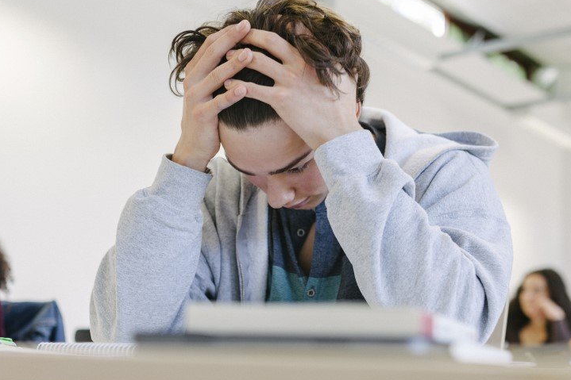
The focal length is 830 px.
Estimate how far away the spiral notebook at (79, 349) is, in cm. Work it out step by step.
Endpoints: (36, 346), (134, 350)
Actual size ≈ 7.7 cm
Size in the image = sqrt((134 - 36)^2 + (350 - 346)^2) = 98 px
Distance from the camera = focal length * actual size / size in the image = 830 * 7.7 / 98 = 65.2 cm
